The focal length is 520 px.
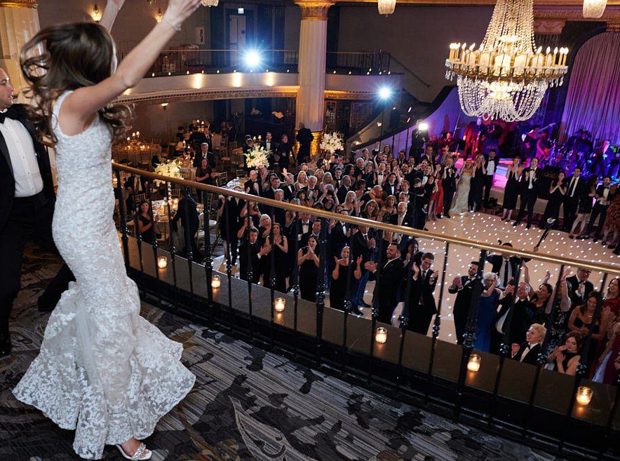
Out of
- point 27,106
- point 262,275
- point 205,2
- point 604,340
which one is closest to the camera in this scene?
point 27,106

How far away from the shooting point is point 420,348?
3166 mm

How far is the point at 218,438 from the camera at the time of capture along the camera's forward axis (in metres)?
2.52

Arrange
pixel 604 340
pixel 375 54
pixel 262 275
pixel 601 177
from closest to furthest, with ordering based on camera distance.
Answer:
pixel 604 340 → pixel 262 275 → pixel 601 177 → pixel 375 54

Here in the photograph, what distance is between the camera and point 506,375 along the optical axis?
9.75 feet

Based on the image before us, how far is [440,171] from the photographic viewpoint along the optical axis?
11084 mm

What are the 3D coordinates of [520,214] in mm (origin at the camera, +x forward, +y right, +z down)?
(11189, 4443, -341)

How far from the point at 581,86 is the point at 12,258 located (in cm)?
1680

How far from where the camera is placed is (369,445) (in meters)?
2.58

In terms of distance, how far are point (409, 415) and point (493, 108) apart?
5.91m

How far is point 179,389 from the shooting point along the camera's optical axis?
8.44 ft

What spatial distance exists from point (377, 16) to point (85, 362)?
70.1 feet

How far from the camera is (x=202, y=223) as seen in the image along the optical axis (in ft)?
31.0

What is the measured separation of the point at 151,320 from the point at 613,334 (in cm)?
393

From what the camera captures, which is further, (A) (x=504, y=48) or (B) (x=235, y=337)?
(A) (x=504, y=48)

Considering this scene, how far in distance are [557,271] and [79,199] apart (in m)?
8.33

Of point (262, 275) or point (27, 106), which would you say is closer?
point (27, 106)

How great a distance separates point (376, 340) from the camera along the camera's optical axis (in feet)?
10.5

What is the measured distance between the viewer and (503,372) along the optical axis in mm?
2987

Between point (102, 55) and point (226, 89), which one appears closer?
point (102, 55)

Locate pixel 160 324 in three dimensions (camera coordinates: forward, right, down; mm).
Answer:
(3405, -985, 617)

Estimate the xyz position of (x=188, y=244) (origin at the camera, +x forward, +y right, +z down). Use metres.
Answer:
(3.45, -0.82, 0.09)

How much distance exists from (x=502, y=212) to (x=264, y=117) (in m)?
12.6
